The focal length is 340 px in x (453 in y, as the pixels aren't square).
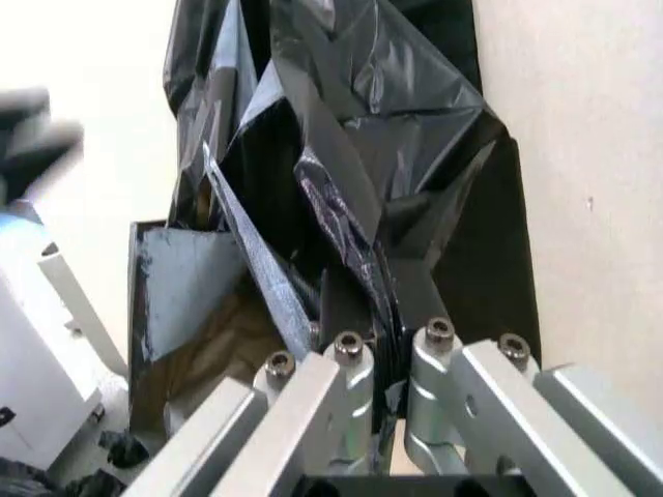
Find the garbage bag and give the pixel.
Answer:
(352, 115)

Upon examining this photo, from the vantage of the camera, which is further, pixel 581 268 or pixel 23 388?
pixel 23 388

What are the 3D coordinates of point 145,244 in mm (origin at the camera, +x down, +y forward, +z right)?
(-2, 188, -103)

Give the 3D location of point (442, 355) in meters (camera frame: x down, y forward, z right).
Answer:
(0.021, 0.090, 0.031)

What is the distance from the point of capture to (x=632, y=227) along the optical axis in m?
0.323

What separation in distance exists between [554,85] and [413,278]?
28.3 cm

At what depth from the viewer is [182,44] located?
337mm

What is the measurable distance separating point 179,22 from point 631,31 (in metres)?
0.401

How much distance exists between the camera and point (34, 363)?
3.384ft

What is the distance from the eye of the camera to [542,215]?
1.130ft

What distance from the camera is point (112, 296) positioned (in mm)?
610

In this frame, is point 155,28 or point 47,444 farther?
point 47,444

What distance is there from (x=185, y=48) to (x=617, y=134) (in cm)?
41.3

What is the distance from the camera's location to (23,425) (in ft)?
3.230

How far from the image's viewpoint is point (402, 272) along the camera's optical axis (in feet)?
0.375

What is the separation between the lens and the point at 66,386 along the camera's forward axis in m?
1.100

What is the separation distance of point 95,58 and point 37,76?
0.363 ft
